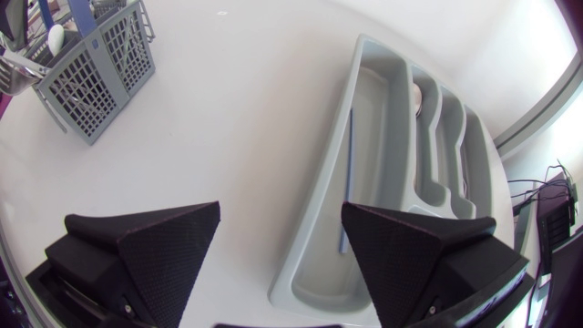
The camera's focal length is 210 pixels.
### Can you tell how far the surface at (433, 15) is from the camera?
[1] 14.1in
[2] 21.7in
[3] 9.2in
1

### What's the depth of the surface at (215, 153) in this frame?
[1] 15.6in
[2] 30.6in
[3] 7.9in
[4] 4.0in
3

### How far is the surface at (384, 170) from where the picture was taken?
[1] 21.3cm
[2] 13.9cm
1

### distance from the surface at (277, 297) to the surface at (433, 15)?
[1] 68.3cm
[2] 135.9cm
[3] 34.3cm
1

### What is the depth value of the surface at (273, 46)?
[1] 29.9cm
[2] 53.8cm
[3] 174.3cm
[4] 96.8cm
1

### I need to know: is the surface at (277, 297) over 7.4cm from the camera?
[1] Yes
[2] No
1

